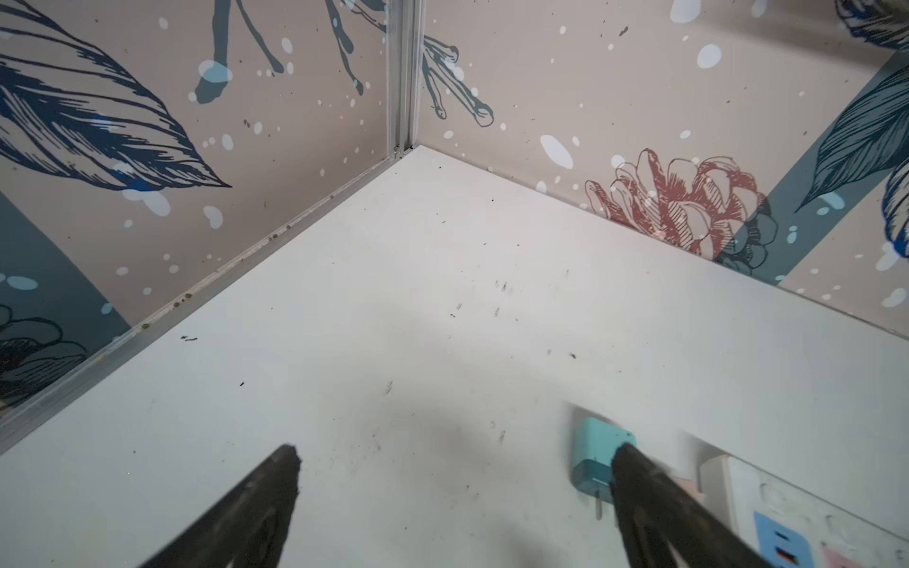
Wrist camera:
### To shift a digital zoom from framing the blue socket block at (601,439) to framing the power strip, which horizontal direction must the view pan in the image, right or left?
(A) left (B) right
(B) right

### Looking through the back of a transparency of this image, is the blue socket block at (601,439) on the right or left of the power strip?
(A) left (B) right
(B) right

